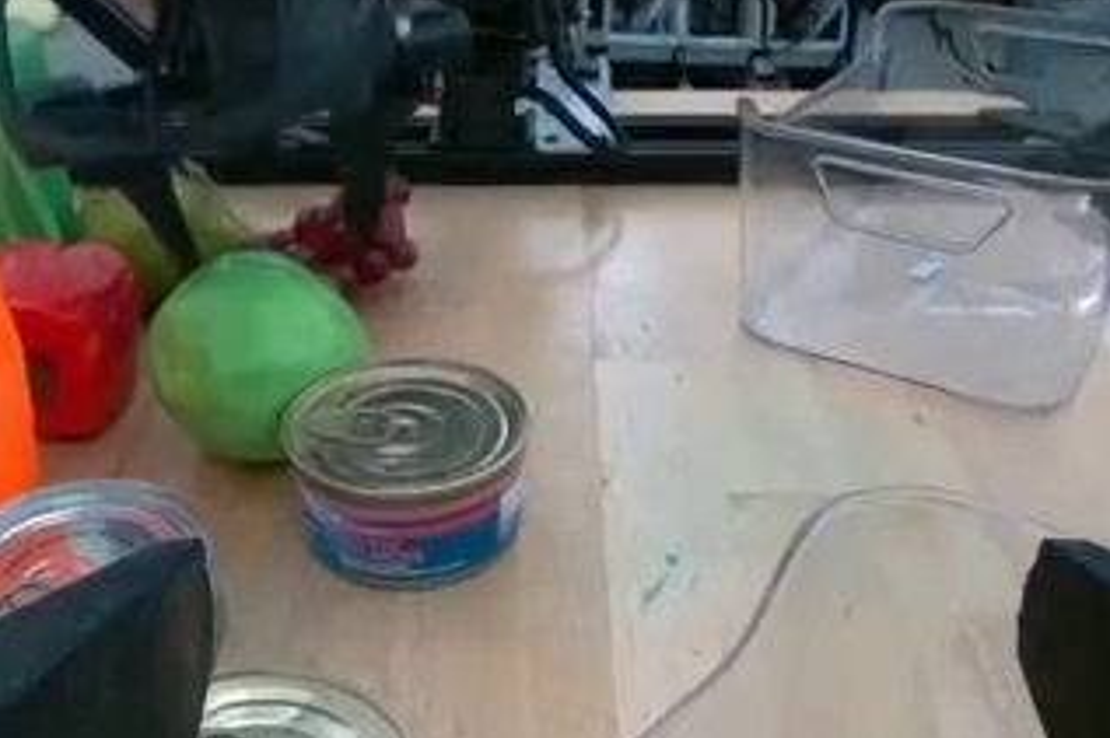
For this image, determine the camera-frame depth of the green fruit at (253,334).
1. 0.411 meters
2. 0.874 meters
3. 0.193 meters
1
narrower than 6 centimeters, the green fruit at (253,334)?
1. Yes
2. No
2
